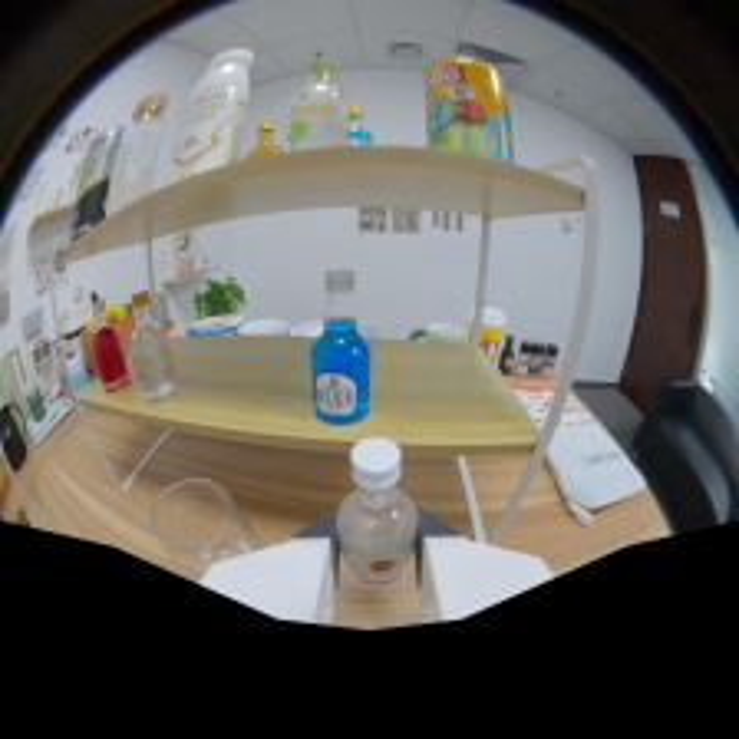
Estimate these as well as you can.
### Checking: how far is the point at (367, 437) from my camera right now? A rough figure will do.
About 7 inches.

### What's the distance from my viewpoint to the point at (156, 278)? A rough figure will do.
About 43 inches.

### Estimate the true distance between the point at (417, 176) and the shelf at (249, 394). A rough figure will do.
About 8 inches.

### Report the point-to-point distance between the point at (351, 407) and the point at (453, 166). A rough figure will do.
About 6 inches.

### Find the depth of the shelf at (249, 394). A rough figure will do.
About 9 inches.

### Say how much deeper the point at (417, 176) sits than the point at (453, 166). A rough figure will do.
About 1 inch.

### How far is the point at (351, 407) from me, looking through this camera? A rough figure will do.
About 7 inches.

